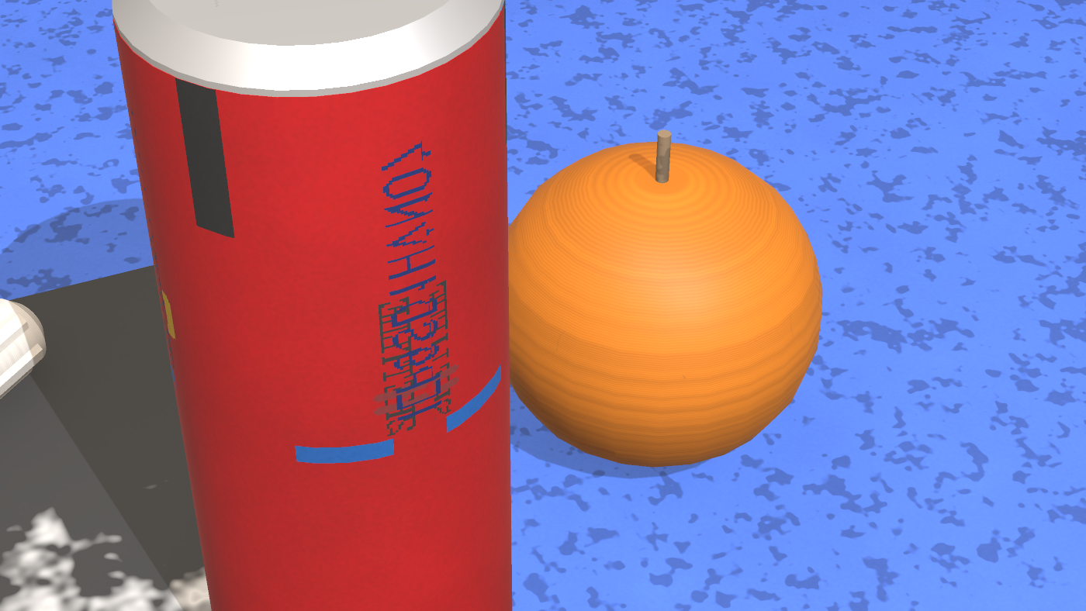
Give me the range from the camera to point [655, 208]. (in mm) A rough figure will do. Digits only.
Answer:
333
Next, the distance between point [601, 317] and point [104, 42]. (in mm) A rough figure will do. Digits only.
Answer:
220
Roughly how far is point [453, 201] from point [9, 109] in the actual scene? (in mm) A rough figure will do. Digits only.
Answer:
252
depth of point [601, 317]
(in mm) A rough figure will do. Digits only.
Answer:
328
